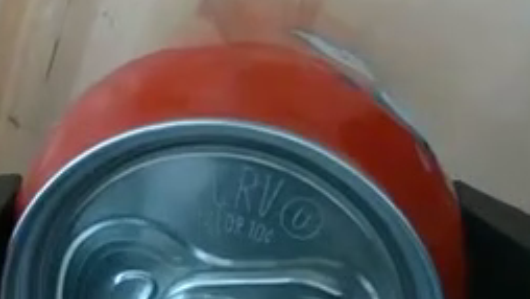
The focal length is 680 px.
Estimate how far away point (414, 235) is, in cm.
7.5
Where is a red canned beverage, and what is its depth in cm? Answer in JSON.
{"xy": [236, 285], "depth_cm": 7.8}
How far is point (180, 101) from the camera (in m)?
0.080
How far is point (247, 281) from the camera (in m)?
0.078
